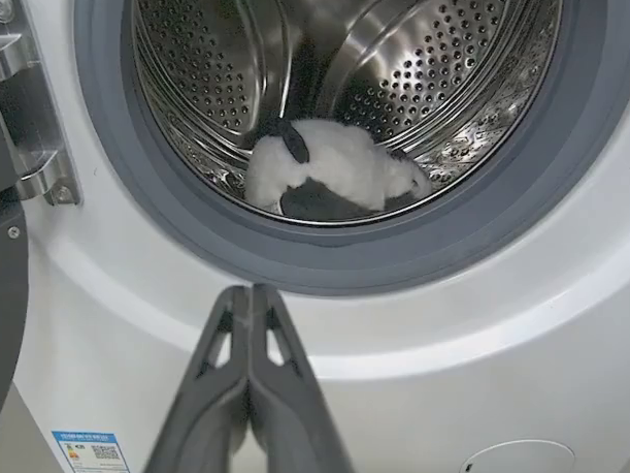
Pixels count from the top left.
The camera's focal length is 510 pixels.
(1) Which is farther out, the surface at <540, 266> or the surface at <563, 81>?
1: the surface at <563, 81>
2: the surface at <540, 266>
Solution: 2
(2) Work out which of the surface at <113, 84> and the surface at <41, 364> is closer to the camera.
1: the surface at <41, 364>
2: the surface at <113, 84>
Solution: 2
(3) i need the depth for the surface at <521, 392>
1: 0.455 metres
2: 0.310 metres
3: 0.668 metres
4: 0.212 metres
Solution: 1
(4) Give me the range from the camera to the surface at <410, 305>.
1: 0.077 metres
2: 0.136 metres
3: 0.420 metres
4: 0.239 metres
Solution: 3
